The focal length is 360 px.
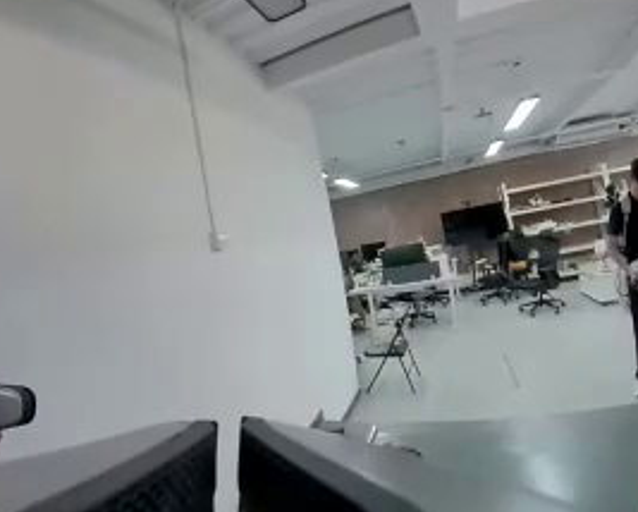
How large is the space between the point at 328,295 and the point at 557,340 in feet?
9.732

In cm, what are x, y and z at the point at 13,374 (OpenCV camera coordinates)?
(-73.3, 30.8, 66.4)

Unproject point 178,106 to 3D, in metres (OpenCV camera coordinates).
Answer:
(-0.617, -0.686, 1.472)

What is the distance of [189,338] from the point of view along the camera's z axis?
1.339 m

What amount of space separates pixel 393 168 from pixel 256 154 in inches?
165.53

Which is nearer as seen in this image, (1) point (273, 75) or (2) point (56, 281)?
(2) point (56, 281)

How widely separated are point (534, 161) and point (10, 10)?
676.0 centimetres

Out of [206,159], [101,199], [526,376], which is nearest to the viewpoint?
[101,199]

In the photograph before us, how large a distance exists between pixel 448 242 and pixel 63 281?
6.074 metres

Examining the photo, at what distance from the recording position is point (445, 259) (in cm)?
517.3

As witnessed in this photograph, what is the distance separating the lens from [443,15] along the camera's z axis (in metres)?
1.873

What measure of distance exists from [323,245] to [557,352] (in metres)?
2.820

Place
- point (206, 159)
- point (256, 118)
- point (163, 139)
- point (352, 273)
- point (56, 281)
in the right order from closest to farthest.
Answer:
point (56, 281), point (163, 139), point (206, 159), point (256, 118), point (352, 273)

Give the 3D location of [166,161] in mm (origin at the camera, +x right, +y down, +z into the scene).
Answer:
(-613, -390, 1350)

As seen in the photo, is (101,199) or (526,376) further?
(526,376)

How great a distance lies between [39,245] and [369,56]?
7.541 feet

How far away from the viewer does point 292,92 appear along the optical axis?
10.078 ft

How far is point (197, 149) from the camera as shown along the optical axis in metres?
1.572

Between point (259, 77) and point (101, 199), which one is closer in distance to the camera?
point (101, 199)

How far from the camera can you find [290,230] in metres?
2.442

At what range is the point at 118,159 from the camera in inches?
43.54

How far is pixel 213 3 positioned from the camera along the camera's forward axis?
1625 millimetres

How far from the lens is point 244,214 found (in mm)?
1895
